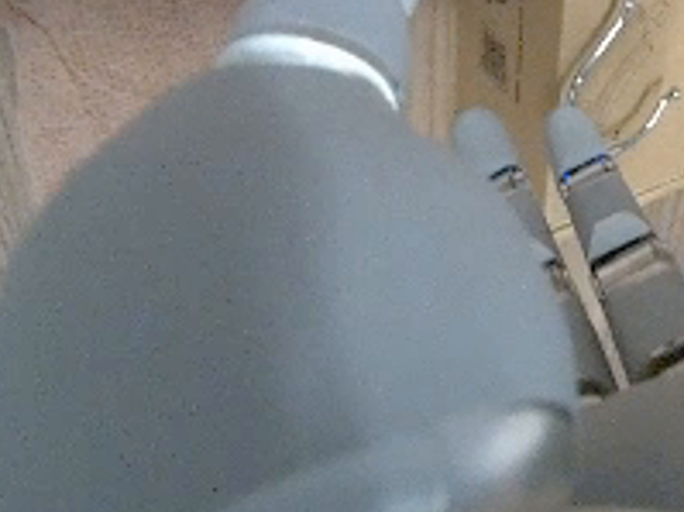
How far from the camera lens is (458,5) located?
274 millimetres

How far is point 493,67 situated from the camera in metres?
0.265

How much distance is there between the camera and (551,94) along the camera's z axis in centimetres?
23.7

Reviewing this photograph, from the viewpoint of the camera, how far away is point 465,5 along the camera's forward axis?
26.9 centimetres

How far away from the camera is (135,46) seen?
24.1cm

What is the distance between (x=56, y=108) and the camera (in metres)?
0.246
